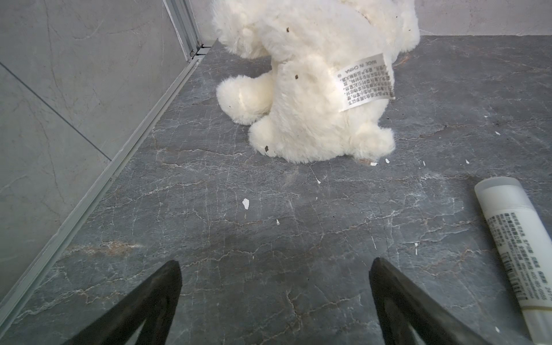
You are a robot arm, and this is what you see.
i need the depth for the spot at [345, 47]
119 mm

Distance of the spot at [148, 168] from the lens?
211 mm

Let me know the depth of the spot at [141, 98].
326 mm

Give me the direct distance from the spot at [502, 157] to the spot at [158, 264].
323 mm

